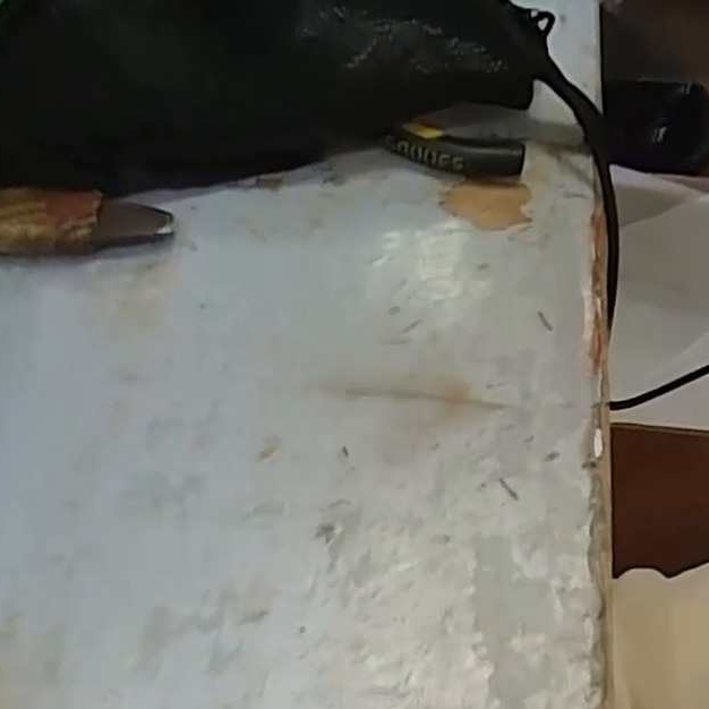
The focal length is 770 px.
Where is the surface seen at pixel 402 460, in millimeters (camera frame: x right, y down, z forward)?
(19, 42, 298)

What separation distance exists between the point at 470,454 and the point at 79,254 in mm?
198

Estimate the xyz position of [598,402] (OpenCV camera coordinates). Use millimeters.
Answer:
(101, 20, 313)

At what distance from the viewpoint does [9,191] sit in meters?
0.369

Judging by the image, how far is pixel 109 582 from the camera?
0.269 m

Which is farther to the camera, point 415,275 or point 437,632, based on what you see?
point 415,275

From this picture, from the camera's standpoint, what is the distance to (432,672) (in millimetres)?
245

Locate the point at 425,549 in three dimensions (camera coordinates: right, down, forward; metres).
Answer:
(0.026, 0.071, 0.274)

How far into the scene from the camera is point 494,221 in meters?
0.381

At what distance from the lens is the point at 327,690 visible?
0.794 ft

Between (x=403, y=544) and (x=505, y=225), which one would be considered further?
(x=505, y=225)

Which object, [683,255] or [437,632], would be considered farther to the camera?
[683,255]

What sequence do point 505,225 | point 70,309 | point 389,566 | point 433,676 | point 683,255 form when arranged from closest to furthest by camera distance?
1. point 433,676
2. point 389,566
3. point 70,309
4. point 505,225
5. point 683,255

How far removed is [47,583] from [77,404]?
77 mm

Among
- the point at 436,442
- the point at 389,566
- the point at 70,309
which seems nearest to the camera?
the point at 389,566

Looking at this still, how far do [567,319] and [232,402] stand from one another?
5.88 inches

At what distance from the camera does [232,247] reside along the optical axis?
1.223ft

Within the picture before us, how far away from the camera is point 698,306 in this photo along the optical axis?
2.839 ft

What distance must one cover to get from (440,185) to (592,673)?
24.5 centimetres

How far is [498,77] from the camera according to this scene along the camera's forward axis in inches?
16.04

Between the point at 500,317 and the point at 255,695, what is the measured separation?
0.616 feet

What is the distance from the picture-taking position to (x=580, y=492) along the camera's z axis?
28.7 centimetres

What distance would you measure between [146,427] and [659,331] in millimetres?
712
